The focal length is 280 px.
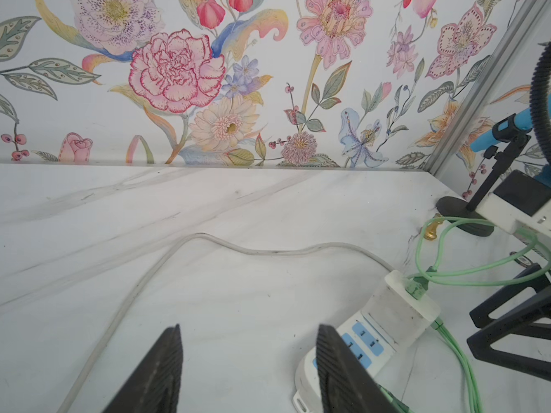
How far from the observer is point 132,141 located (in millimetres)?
475

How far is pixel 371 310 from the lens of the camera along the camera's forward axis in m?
0.329

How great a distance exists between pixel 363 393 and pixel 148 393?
0.168ft

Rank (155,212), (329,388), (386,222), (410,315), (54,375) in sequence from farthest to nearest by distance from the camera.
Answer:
(386,222)
(155,212)
(410,315)
(54,375)
(329,388)

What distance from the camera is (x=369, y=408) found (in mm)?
66

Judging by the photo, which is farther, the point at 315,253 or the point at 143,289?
the point at 315,253

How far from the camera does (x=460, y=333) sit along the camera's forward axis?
1.324ft

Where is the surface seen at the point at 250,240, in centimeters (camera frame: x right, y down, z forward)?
(-3.9, 4.5, 41.1)

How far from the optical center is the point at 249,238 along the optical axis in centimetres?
41.4

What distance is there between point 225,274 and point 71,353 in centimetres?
16.9

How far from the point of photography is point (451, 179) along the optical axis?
845 mm

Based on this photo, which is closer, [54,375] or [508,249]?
[54,375]

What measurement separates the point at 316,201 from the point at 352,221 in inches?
2.90

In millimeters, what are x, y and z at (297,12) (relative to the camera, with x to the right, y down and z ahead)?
(36, -318, 469)

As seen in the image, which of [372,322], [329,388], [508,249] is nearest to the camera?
[329,388]

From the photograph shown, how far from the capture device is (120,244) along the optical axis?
13.29 inches

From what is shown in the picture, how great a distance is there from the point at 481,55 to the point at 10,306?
0.985 meters

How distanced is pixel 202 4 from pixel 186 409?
0.484 m

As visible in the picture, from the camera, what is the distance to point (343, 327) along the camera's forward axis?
1.045 ft

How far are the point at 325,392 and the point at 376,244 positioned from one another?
431mm

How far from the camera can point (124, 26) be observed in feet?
1.239

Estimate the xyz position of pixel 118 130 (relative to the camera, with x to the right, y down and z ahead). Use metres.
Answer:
(-0.275, -0.125, 0.454)

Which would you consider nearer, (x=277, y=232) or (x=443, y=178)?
(x=277, y=232)
